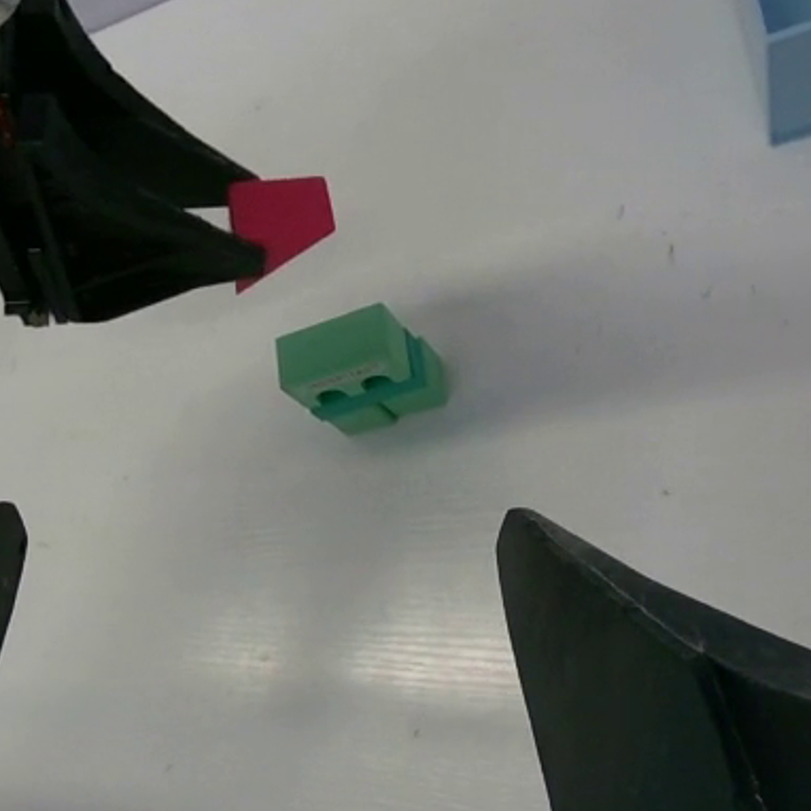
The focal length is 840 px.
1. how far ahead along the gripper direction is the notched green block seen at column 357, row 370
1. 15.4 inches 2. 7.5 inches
2
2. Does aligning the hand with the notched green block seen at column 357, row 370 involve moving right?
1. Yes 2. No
1
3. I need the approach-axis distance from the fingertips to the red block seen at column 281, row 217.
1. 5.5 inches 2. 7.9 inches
2
